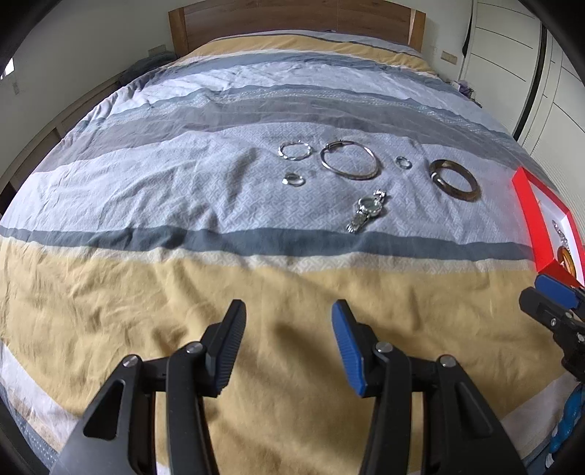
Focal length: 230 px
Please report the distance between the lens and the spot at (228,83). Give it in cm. 45.2
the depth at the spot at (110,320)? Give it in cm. 13.1
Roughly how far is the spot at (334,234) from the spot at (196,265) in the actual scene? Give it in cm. 11.1
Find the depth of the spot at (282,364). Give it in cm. 12.2
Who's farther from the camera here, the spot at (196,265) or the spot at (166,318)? spot at (196,265)
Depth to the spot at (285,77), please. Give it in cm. 47.4
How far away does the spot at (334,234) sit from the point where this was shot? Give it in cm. 17.8
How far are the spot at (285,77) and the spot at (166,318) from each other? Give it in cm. 60.6
